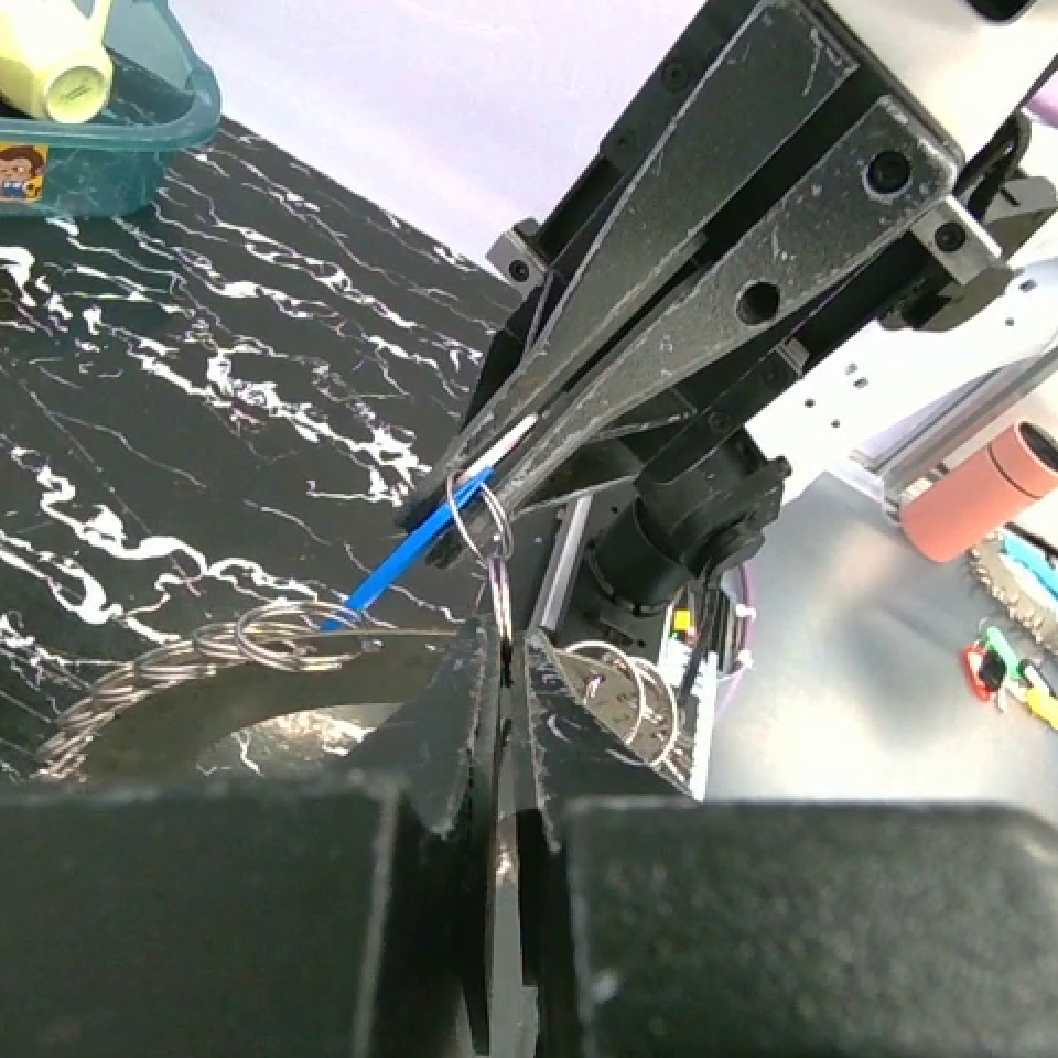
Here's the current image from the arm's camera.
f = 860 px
Question: Depth comparison between the yellow mug near (38, 49) and the pink bottle near (1021, 463): which is farther?
Answer: The pink bottle.

Question: Measure the width of the pink bottle near (1021, 463) from the image. Roughly is fine.
Answer: 6 centimeters.

Question: Next, the distance between the pink bottle near (1021, 463) and the yellow mug near (38, 49). Roughly is fine.
Answer: 78 centimeters.

